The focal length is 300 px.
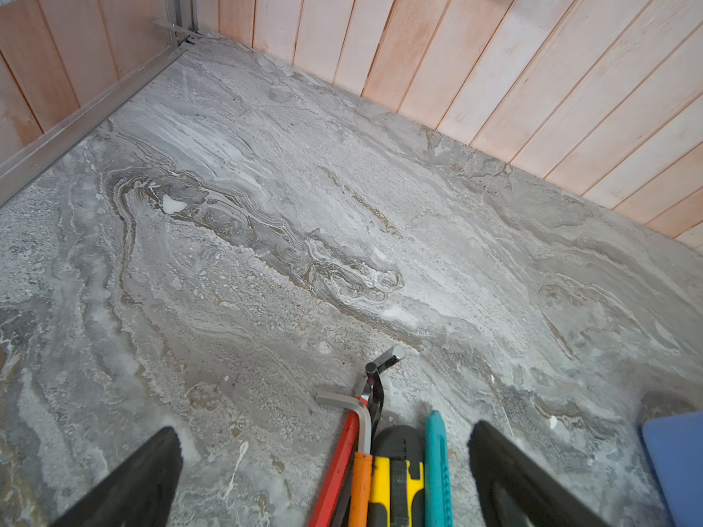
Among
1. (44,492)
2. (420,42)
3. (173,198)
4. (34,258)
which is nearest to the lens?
(44,492)

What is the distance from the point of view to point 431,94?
0.486 meters

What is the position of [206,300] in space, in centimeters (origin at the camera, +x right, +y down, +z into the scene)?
(-11.6, 2.8, 22.5)

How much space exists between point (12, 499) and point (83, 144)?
26.2cm

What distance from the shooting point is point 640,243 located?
1.709 ft

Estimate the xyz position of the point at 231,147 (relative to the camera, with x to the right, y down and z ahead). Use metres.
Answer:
(-0.134, -0.119, 0.319)

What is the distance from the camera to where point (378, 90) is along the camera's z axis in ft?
1.608

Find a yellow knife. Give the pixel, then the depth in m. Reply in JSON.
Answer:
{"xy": [396, 483], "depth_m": 0.195}

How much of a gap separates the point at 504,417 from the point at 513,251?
20.0 centimetres

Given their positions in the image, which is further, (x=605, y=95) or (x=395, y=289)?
(x=605, y=95)

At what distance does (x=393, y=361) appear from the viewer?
243 millimetres

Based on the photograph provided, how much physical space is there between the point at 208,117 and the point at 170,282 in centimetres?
20.6

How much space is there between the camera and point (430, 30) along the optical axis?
433 millimetres

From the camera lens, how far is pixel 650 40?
1.367ft

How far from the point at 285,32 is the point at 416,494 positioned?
0.556m

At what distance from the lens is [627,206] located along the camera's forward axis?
567 mm

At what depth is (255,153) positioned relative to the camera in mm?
328

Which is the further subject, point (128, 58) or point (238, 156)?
point (128, 58)
